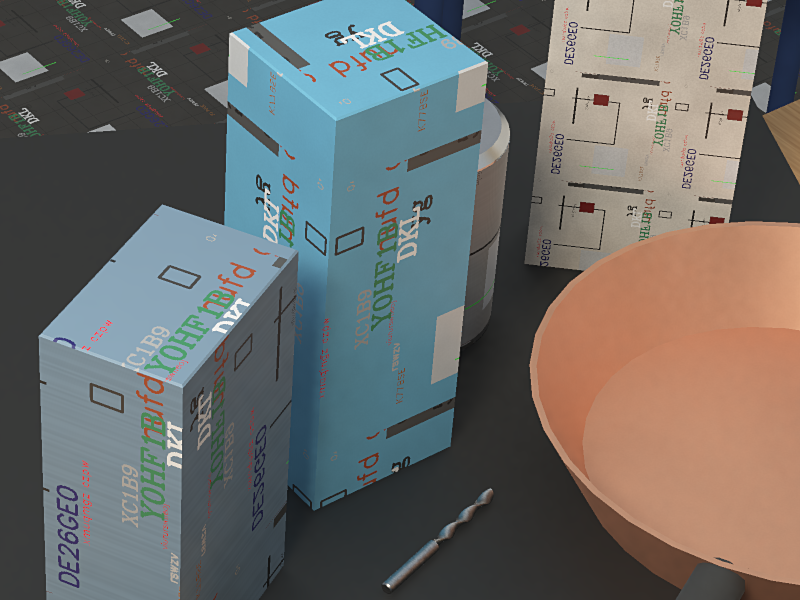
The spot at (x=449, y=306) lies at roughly 1105 millimetres from the camera.
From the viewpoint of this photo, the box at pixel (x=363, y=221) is 1040 millimetres away.
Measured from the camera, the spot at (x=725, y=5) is 1166 millimetres away.
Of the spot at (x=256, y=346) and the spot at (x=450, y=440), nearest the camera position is the spot at (x=256, y=346).
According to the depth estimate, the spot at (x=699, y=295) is 1225 millimetres from the camera.
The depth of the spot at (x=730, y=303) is 1230 millimetres.
